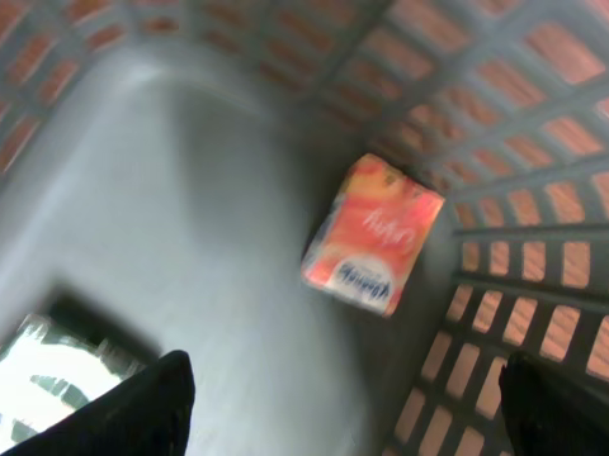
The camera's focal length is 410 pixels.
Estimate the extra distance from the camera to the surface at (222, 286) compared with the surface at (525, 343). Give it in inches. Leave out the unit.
1.7
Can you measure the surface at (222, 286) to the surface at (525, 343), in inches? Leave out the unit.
6.1
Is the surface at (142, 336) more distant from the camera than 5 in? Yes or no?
yes
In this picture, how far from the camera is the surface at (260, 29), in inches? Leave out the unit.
7.0
